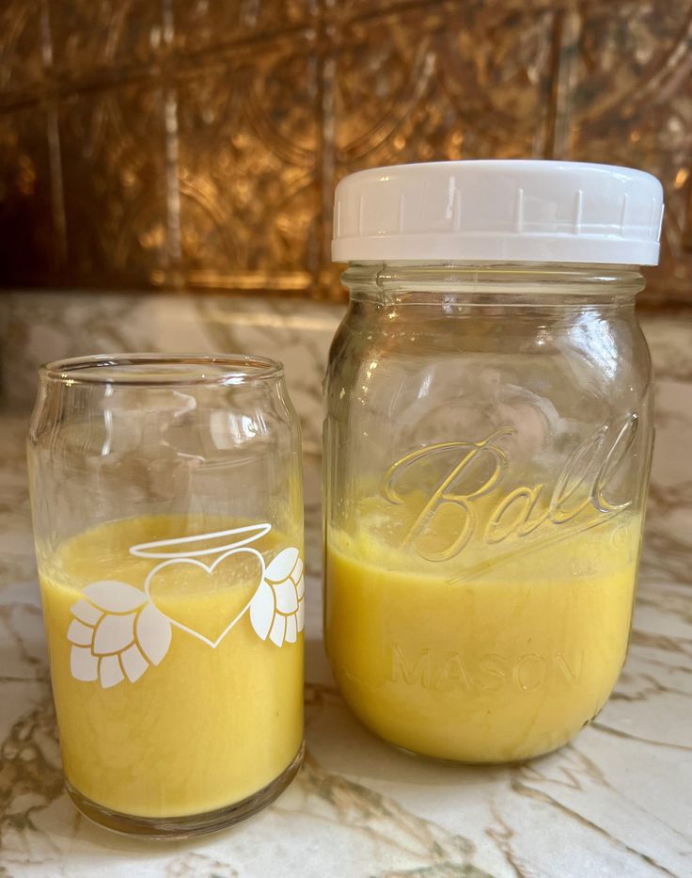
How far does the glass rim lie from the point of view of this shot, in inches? 13.1
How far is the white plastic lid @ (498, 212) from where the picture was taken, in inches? 11.3
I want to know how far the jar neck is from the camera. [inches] 12.1
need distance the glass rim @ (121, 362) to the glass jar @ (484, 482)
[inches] 4.5
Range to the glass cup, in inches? 11.7
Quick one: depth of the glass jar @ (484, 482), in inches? 13.1
